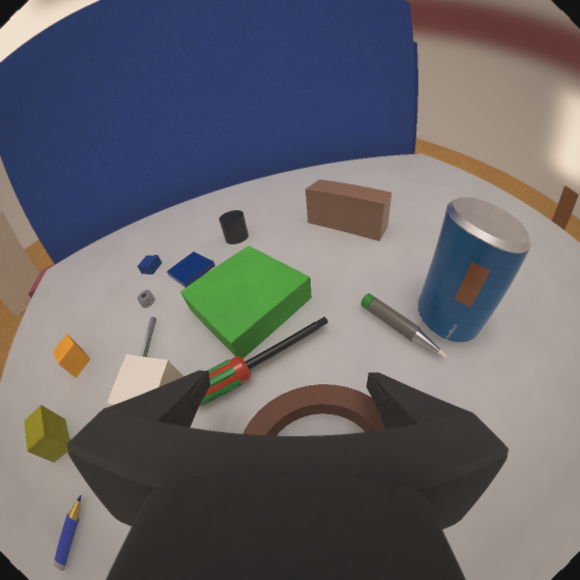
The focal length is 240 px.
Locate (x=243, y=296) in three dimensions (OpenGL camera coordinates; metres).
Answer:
(-0.041, -0.006, -0.212)

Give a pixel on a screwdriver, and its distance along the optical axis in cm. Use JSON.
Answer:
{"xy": [240, 369], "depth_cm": 17.1}

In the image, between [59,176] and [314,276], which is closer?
[314,276]

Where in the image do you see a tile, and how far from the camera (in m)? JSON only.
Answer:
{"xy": [191, 268], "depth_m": 0.289}

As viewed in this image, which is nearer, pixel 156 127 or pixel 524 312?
pixel 524 312

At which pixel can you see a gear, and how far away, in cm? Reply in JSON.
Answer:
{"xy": [146, 298], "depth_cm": 25.2}

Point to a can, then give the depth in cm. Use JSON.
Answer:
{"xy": [471, 268], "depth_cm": 13.2}

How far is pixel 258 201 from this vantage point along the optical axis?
42.8 cm

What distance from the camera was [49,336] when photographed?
0.779 ft

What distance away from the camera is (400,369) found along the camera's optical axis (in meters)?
0.176

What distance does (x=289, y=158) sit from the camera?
0.585 m

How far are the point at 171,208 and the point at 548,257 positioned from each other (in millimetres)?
757

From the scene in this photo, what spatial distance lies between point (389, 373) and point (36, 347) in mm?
479

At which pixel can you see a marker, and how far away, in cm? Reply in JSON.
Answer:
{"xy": [399, 322], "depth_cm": 19.3}

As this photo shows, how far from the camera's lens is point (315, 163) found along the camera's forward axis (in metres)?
0.620

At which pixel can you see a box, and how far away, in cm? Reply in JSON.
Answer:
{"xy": [247, 298], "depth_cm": 21.0}

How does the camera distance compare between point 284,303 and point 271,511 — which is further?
point 284,303

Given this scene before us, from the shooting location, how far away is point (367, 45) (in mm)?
407

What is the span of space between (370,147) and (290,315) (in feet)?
2.234

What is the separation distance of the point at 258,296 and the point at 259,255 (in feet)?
0.200

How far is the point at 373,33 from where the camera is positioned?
1.250 ft

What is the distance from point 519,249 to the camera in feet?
0.346

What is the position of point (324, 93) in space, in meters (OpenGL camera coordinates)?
(0.091, 0.517, -0.489)
